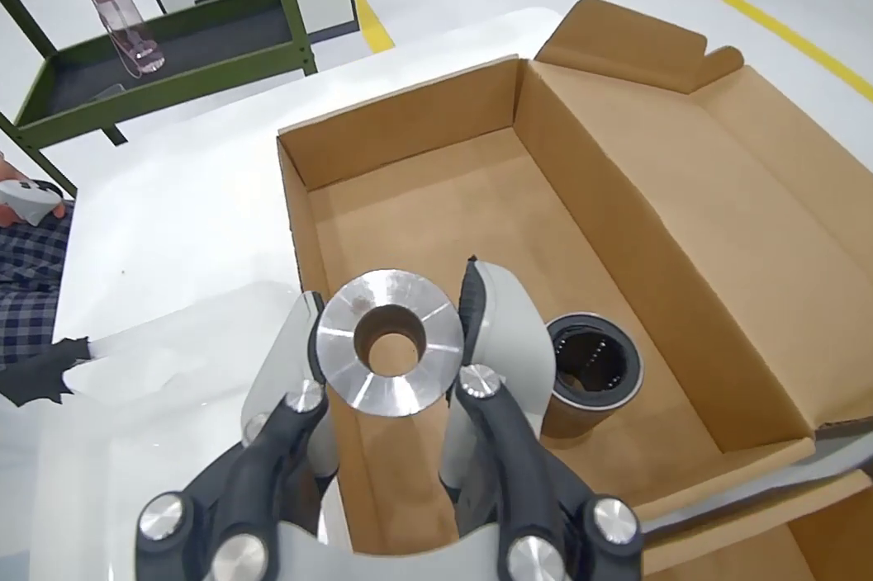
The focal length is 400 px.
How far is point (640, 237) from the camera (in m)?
0.241
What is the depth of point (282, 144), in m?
0.320
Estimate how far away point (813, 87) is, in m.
1.186
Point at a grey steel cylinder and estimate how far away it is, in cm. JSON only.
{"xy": [424, 305], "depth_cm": 11.1}
